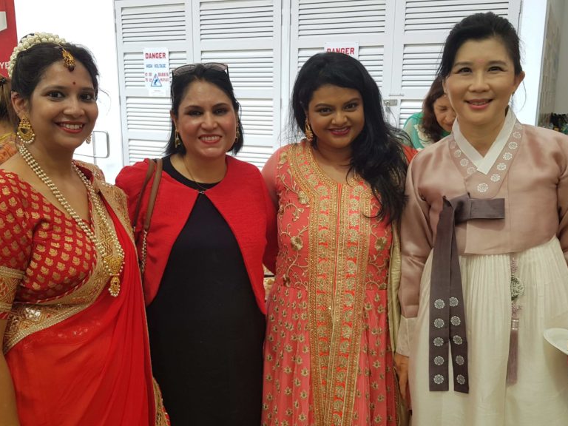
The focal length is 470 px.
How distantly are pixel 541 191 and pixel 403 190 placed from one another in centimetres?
37

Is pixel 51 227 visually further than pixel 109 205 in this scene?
No

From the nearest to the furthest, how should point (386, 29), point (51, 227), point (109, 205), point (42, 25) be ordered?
point (51, 227)
point (109, 205)
point (386, 29)
point (42, 25)

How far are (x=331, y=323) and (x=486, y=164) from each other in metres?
0.62

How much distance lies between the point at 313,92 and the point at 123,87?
3361mm

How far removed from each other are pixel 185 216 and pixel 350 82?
0.64m

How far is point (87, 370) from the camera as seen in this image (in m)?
1.13

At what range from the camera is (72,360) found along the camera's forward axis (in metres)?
1.10

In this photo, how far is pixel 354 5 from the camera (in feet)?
11.5

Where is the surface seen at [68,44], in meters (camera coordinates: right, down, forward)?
(-0.54, -0.42, 1.16)

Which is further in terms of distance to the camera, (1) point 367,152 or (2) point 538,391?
(1) point 367,152

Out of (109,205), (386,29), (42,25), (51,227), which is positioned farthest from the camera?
(42,25)

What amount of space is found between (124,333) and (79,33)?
3937mm

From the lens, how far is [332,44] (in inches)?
142

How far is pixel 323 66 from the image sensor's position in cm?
144

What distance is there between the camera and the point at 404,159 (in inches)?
60.4

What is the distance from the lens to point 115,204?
1.31 metres

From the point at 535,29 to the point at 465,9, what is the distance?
48cm

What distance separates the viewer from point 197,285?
1377 millimetres

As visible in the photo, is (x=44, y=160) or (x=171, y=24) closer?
(x=44, y=160)

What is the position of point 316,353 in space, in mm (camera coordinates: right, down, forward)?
(97, 425, 1402)

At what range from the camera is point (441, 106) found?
220cm

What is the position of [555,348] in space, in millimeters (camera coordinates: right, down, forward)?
(700, 350, 1200)
